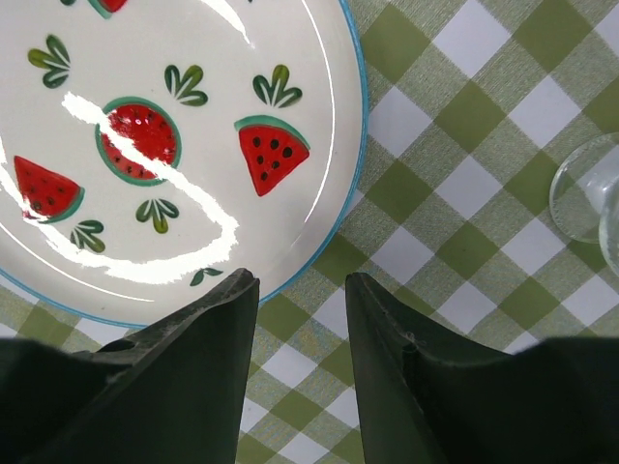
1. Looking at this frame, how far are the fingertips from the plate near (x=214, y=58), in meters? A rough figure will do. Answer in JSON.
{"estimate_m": 0.10}
